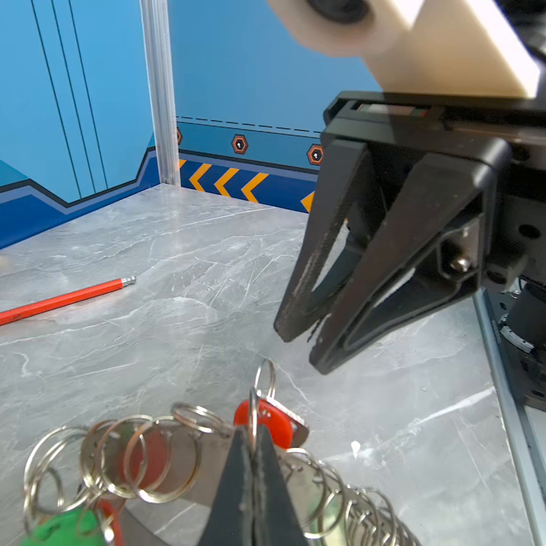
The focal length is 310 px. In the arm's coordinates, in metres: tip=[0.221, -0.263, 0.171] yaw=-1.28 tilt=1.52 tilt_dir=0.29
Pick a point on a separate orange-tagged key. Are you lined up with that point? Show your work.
Separate orange-tagged key: at (280, 425)
Spot straight below the gripper: (249, 443)
Error right in the picture ~ 0.010 m
Error up in the picture ~ 0.005 m
Picture right, in the arm's axes = (cos(yaw), sin(yaw)) = (cos(-1.28), sin(-1.28)) = (0.287, -0.958)
Picture up, in the arm's axes = (-sin(yaw), cos(yaw)) = (0.958, 0.287)
Move = error right * picture right + error up * picture up = 0.010 * (0.287, -0.958) + 0.005 * (0.958, 0.287) = (0.008, -0.008) m
Goal = tip + move = (0.221, -0.263) + (0.008, -0.008) = (0.229, -0.271) m
Distance to move = sqrt(0.008**2 + (-0.008)**2) = 0.011 m
Lined up (within 0.02 m)? 0.011 < 0.02, so yes
